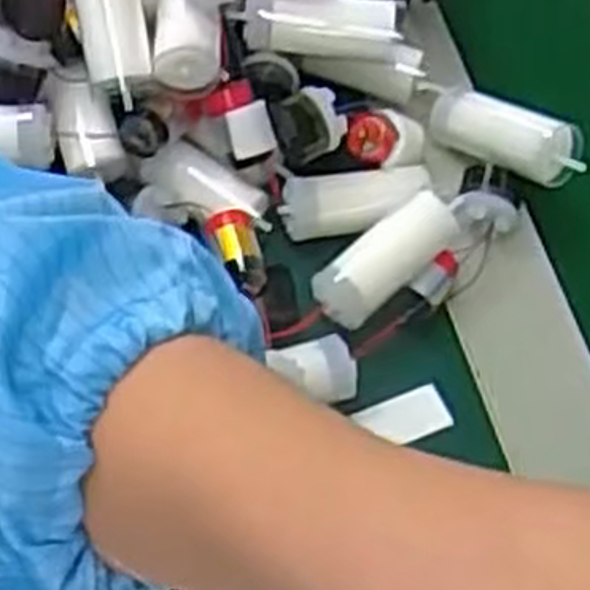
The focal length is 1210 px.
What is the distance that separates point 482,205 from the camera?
403mm

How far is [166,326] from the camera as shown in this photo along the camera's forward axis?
0.864ft

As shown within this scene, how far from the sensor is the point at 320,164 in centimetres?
39.8

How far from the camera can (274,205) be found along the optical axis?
1.301 ft

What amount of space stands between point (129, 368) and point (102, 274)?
0.073 feet

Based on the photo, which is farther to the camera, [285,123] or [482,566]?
[285,123]

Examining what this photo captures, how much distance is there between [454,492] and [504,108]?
0.213m

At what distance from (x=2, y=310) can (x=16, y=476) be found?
0.111 feet

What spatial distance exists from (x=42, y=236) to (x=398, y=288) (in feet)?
0.516

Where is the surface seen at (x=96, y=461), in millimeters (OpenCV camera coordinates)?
(-42, 35, 254)

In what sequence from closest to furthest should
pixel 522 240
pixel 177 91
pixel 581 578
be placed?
1. pixel 581 578
2. pixel 177 91
3. pixel 522 240

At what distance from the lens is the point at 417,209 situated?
0.380 meters

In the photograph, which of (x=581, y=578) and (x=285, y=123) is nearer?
(x=581, y=578)

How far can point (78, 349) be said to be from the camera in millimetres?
252

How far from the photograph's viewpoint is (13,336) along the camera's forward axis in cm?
24.8

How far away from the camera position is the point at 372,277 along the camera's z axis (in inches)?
14.80

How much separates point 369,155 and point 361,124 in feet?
0.036

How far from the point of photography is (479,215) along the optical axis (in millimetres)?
405

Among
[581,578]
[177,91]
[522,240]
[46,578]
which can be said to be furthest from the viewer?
[522,240]

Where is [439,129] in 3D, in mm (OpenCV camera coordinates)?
(51, -58, 426)

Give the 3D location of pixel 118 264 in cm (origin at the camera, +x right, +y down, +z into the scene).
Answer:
(-3.9, -0.7, 26.4)

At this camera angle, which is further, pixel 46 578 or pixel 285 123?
pixel 285 123

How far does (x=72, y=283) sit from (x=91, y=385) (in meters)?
0.022
